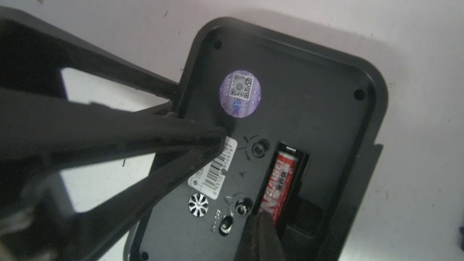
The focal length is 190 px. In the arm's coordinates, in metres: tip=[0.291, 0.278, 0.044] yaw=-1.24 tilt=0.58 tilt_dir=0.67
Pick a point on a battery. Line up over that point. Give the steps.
Battery: at (280, 183)
Going straight down, the gripper lands at: (244, 211)
Gap right in the image ≈ 0.020 m
Gap up in the image ≈ 0.016 m
Image right, in the arm's axes = (cos(yaw), sin(yaw)) = (cos(-1.24), sin(-1.24)) = (0.325, -0.946)
Image up, in the arm's axes = (-sin(yaw), cos(yaw)) = (0.946, 0.325)
Move = gap right × image right + gap up × image up = 0.020 × (0.325, -0.946) + 0.016 × (0.946, 0.325) = (0.022, -0.014) m
Target = tip + move = (0.291, 0.278) + (0.022, -0.014) = (0.313, 0.264) m
Distance to move = √(0.022² + (-0.014)²) = 0.026 m
Already lined up (within 0.02 m)? 0.026 ≥ 0.02, so no
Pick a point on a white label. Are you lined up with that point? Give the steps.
White label: at (218, 173)
Going straight down, the gripper lands at: (244, 211)
Gap right in the image ≈ -0.016 m
Gap up in the image ≈ 0.018 m
Image right, in the arm's axes = (cos(yaw), sin(yaw)) = (cos(-1.24), sin(-1.24)) = (0.325, -0.946)
Image up, in the arm's axes = (-sin(yaw), cos(yaw)) = (0.946, 0.325)
Move = gap right × image right + gap up × image up = -0.016 × (0.325, -0.946) + 0.018 × (0.946, 0.325) = (0.012, 0.021) m
Target = tip + move = (0.291, 0.278) + (0.012, 0.021) = (0.303, 0.299) m
Distance to move = √(0.012² + 0.021²) = 0.024 m
Lined up (within 0.02 m)? 0.024 ≥ 0.02, so no
